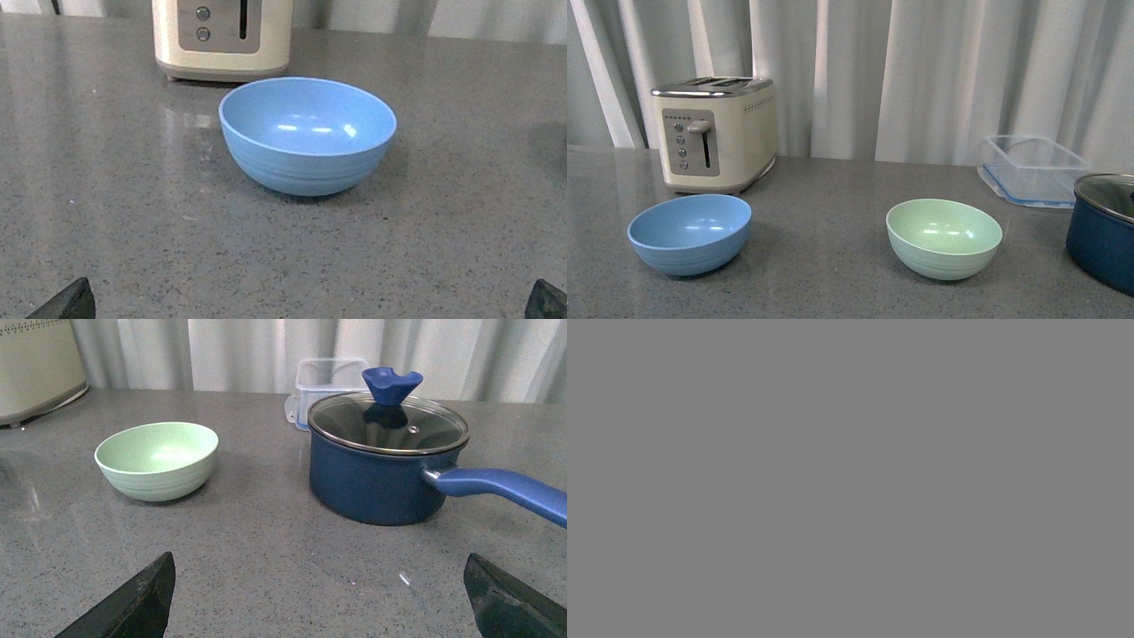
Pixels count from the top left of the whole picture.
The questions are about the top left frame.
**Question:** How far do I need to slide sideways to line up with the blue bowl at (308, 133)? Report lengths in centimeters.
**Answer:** Close to 3.9 centimeters to the right.

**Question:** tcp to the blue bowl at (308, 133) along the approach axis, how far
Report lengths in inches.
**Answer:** Roughly 13.9 inches.

